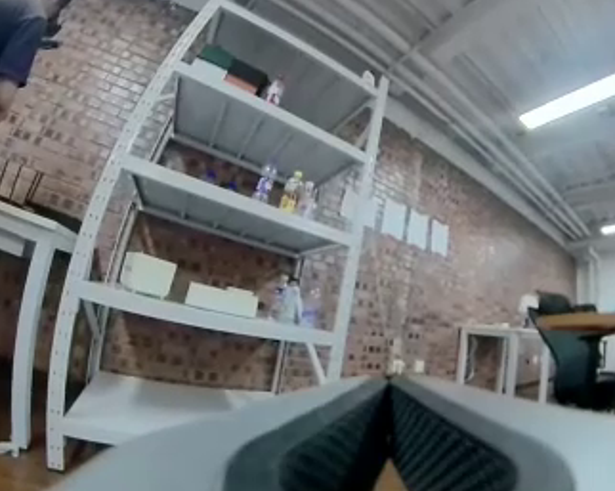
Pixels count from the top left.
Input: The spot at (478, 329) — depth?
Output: 79 in
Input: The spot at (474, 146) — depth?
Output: 86 in
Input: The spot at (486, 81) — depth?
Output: 76 in
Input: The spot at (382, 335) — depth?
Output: 73 in
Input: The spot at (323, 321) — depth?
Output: 67 in
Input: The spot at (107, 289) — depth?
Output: 31 in
